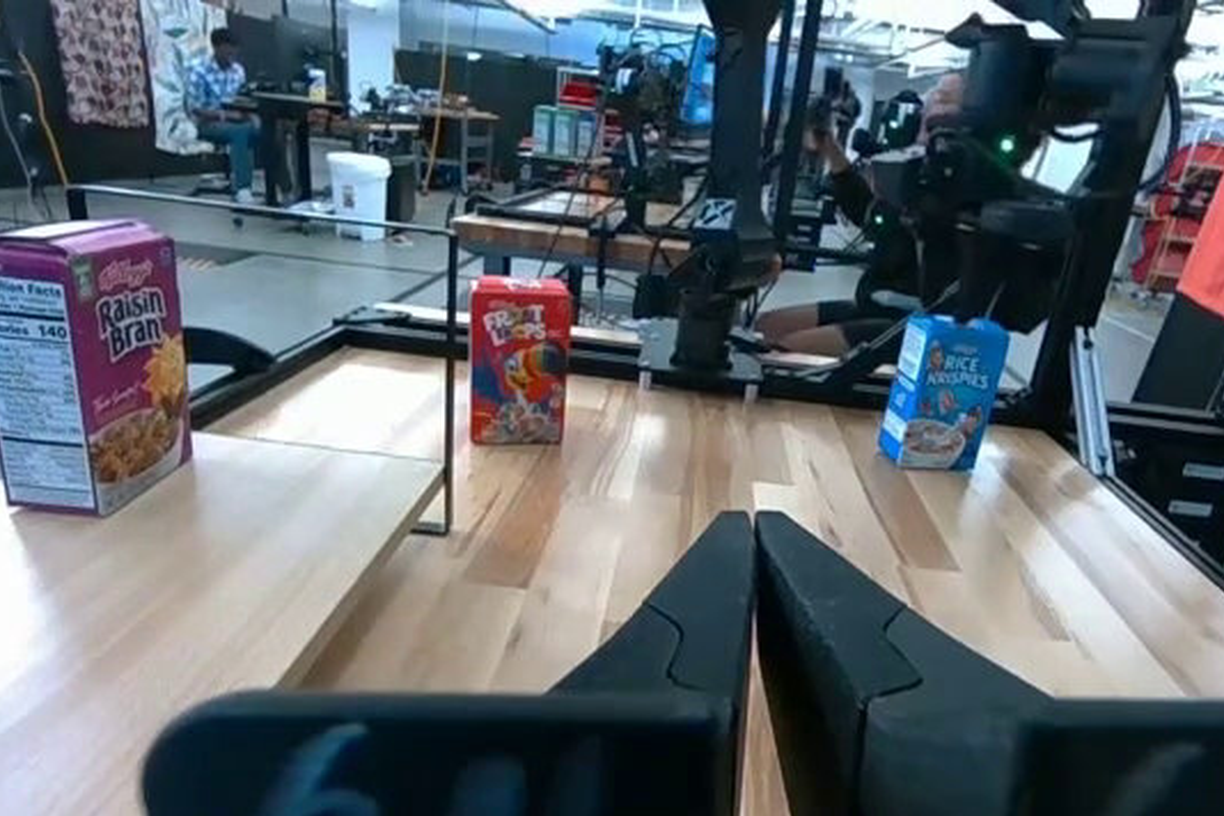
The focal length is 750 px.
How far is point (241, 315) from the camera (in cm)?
326.7
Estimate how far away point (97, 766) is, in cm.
22.0
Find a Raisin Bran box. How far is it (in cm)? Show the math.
Location: (74, 283)
Opposite edges: (62, 222), (116, 510)
Size in the image = sqrt((116 - 62)**2 + (510 - 222)**2) = 293 px
Real size ~ 13.2 cm
Depth = focal length * real size / size in the image = 750 * 13.2 / 293 = 33.8 cm
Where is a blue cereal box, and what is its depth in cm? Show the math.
Location: (950, 365)
Opposite edges: (925, 466), (960, 324)
Size in the image = sqrt((960 - 925)**2 + (466 - 324)**2) = 146 px
Real size ~ 12.3 cm
Depth = focal length * real size / size in the image = 750 * 12.3 / 146 = 63.2 cm
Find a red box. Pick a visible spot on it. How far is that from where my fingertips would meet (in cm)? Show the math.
Where the fingertips would meet: pixel (761, 548), depth ~ 11.0 cm
Red box: pixel (516, 308), depth ~ 54.7 cm
Ahead = object depth - fingertip depth = 54.7 - 11.0 = 43.7 cm
Right of the fingertips ~ -13.9 cm
Down from the fingertips ~ -10.0 cm
Distance = sqrt(ahead**2 + right**2 + down**2) = sqrt(43.7**2 + (-13.9)**2 + (-10.0)**2) = 46.9 cm
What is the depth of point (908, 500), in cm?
57.3
